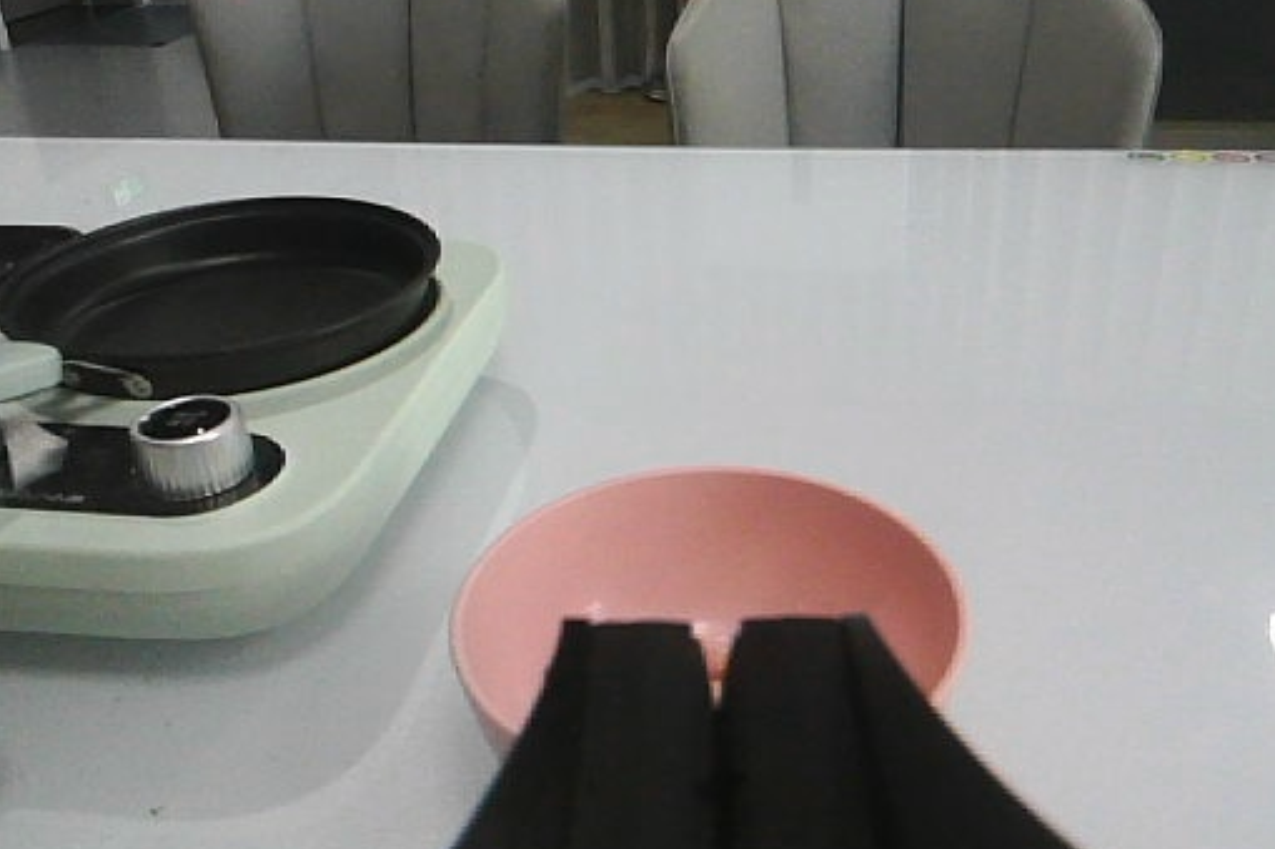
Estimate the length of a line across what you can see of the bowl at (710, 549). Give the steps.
Actual span ≈ 13.5 cm
Edge pixels: (452, 623), (953, 571)
Span in the image = √((953 - 452)² + (623 - 571)²) = 504 px
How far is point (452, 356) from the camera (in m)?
0.475
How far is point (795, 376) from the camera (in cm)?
57.0
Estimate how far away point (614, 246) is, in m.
0.727
